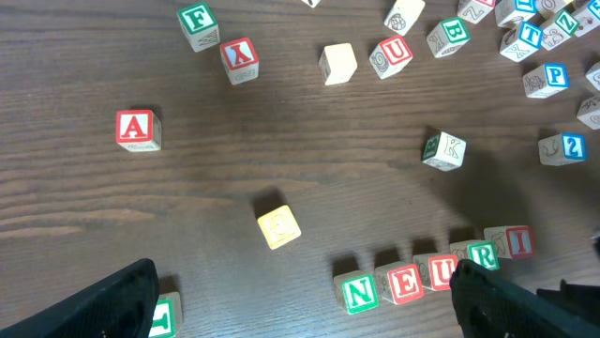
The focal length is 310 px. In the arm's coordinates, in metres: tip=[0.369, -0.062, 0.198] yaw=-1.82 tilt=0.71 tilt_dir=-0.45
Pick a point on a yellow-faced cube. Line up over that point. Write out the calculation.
Yellow-faced cube: pixel (279, 228)
Going straight down, the gripper lands at: (262, 254)
Error right in the image ≈ 0.013 m
Error up in the image ≈ 0.024 m
Image right, in the arm's axes = (cos(yaw), sin(yaw)) = (cos(-1.82), sin(-1.82)) = (-0.247, -0.969)
Image up, in the arm's axes = (-sin(yaw), cos(yaw)) = (0.969, -0.247)
Move = error right × image right + error up × image up = 0.013 × (-0.247, -0.969) + 0.024 × (0.969, -0.247) = (0.020, -0.019) m
Goal = tip + move = (0.369, -0.062) + (0.020, -0.019) = (0.389, -0.081) m
Length of the move = √(0.020² + (-0.019)²) = 0.028 m
Lined up to begin with (within 0.02 m)? 0.028 ≥ 0.02, so no
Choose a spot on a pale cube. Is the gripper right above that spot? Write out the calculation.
Pale cube: pixel (390, 57)
Going straight down, the gripper lands at: (262, 254)
Error right in the image ≈ 0.125 m
Error up in the image ≈ 0.205 m
Image right, in the arm's axes = (cos(yaw), sin(yaw)) = (cos(-1.82), sin(-1.82)) = (-0.247, -0.969)
Image up, in the arm's axes = (-sin(yaw), cos(yaw)) = (0.969, -0.247)
Move = error right × image right + error up × image up = 0.125 × (-0.247, -0.969) + 0.205 × (0.969, -0.247) = (0.168, -0.172) m
Goal = tip + move = (0.369, -0.062) + (0.168, -0.172) = (0.537, -0.234) m
Length of the move = √(0.168² + (-0.172)²) = 0.240 m
Lined up (within 0.02 m)? 0.240 ≥ 0.02, so no
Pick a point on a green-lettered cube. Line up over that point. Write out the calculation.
Green-lettered cube: pixel (199, 23)
Going straight down, the gripper lands at: (262, 254)
Error right in the image ≈ -0.073 m
Error up in the image ≈ 0.218 m
Image right, in the arm's axes = (cos(yaw), sin(yaw)) = (cos(-1.82), sin(-1.82)) = (-0.247, -0.969)
Image up, in the arm's axes = (-sin(yaw), cos(yaw)) = (0.969, -0.247)
Move = error right × image right + error up × image up = -0.073 × (-0.247, -0.969) + 0.218 × (0.969, -0.247) = (0.229, 0.017) m
Goal = tip + move = (0.369, -0.062) + (0.229, 0.017) = (0.598, -0.045) m
Length of the move = √(0.229² + 0.017²) = 0.230 m
Lined up to begin with (within 0.02 m)? 0.230 ≥ 0.02, so no
